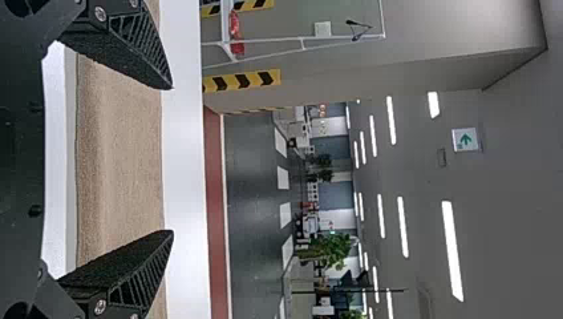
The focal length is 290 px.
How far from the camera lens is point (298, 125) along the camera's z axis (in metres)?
8.852

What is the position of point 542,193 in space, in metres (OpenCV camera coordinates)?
(1.941, 0.265, 2.163)

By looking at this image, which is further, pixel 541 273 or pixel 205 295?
pixel 541 273

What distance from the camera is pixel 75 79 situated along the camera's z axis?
34.1 centimetres

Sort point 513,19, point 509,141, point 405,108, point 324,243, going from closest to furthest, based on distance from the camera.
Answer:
point 513,19 → point 509,141 → point 405,108 → point 324,243

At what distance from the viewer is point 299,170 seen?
11801mm

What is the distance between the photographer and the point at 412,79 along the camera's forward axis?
246.5cm

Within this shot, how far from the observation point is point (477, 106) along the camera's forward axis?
2.942 metres

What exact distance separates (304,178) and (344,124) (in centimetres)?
280.3

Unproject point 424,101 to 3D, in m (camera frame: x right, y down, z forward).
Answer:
(2.141, -0.876, 4.442)

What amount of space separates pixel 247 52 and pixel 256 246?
3.090m

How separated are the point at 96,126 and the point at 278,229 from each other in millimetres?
6202

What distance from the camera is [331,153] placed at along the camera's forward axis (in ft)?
39.206

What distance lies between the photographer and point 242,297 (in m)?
3.590

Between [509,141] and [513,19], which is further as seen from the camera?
[509,141]

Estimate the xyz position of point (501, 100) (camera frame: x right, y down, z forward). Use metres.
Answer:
(1.917, -0.516, 2.542)

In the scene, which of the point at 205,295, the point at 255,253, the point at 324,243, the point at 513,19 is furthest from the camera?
the point at 324,243

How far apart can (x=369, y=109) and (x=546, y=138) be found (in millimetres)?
6859

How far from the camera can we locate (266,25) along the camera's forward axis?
2.337m

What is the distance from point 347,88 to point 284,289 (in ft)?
16.987

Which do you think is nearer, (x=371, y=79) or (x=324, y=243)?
(x=371, y=79)

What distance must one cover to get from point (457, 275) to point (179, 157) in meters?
4.244

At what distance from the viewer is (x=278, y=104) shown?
289.2 cm
